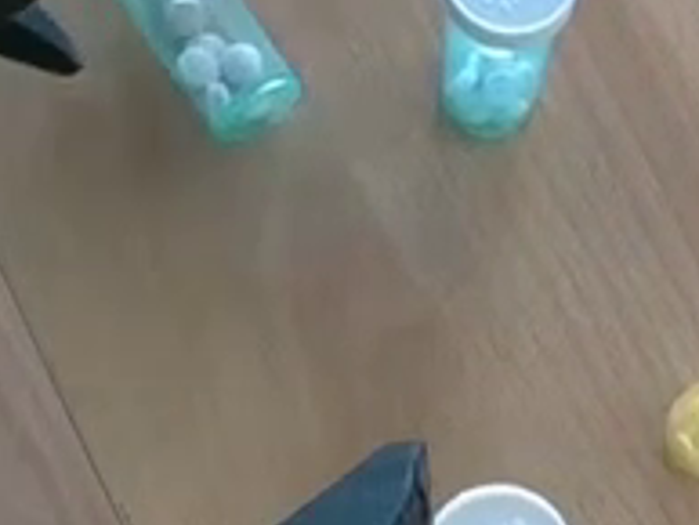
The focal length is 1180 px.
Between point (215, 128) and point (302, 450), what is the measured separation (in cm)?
7.9

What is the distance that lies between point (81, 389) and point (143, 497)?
0.028m

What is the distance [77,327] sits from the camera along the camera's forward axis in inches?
10.76

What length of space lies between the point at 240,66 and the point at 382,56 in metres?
0.034

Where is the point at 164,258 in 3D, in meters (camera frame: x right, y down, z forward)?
(-0.041, -0.001, 0.277)

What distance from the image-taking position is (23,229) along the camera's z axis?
279mm

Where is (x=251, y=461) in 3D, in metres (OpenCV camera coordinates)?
(-0.020, 0.044, 0.265)

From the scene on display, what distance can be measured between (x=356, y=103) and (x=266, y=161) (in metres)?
0.026

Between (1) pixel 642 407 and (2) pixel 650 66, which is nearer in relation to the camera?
(1) pixel 642 407

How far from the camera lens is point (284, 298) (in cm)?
27.5

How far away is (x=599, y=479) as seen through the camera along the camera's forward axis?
0.263m

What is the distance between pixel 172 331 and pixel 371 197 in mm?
55

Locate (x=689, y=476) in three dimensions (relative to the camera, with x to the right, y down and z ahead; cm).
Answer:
(7.9, 4.9, 26.2)

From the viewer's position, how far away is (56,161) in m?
0.283

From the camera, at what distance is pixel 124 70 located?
11.40 inches

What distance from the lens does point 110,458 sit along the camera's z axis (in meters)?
0.266

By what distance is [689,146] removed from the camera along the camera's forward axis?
0.283m

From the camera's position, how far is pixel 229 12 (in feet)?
0.954

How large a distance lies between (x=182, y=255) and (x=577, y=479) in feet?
0.341
